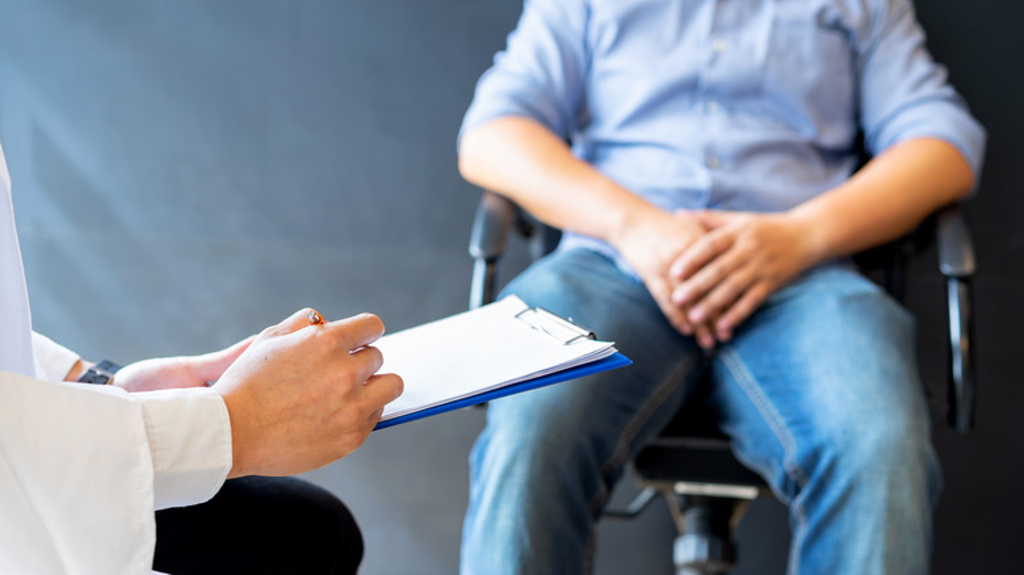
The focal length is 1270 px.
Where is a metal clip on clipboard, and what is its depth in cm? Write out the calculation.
Location: (554, 326)
Edges: (519, 313), (595, 339)
Span in the image = √((595 - 519)² + (339 - 313)²) = 80 px
Physical span ≈ 7.1 cm
Depth = focal length · physical span / span in the image = 1270 · 7.1 / 80 = 112.7 cm
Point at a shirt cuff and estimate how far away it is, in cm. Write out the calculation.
Location: (187, 444)
Edges: (184, 389), (191, 504)
Span in the image = √((191 - 184)² + (504 - 389)²) = 115 px
Physical span ≈ 8.6 cm
Depth = focal length · physical span / span in the image = 1270 · 8.6 / 115 = 95.0 cm
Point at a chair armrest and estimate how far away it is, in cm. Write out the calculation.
Location: (957, 313)
Edges: (955, 205), (965, 431)
Span in the image = √((965 - 955)² + (431 - 205)²) = 226 px
Physical span ≈ 26.1 cm
Depth = focal length · physical span / span in the image = 1270 · 26.1 / 226 = 146.7 cm
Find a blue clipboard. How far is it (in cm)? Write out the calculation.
Location: (515, 389)
Edges: (373, 428), (628, 357)
Span in the image = √((628 - 373)² + (428 - 357)²) = 265 px
Physical span ≈ 21.3 cm
Depth = focal length · physical span / span in the image = 1270 · 21.3 / 265 = 102.1 cm
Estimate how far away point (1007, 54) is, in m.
1.922
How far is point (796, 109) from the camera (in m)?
1.669
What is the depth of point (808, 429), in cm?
135.1
